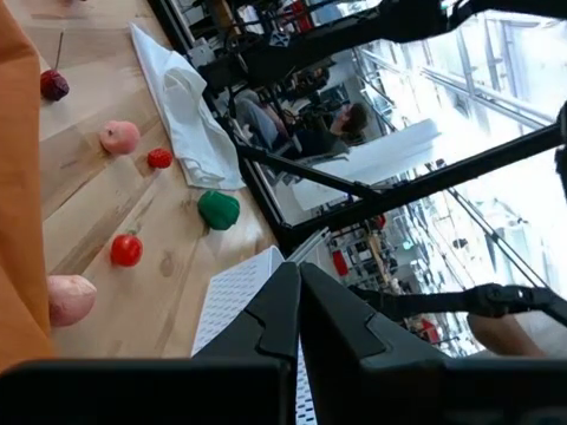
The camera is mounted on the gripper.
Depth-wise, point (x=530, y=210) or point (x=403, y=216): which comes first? Checking point (x=530, y=210) against point (x=403, y=216), the one with less depth is point (x=530, y=210).
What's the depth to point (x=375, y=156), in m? Measured from the camera, point (x=375, y=156) is 3.611 metres away.
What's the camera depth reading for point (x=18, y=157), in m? From where the picture was taken, point (x=18, y=157) is about 0.201 metres away.
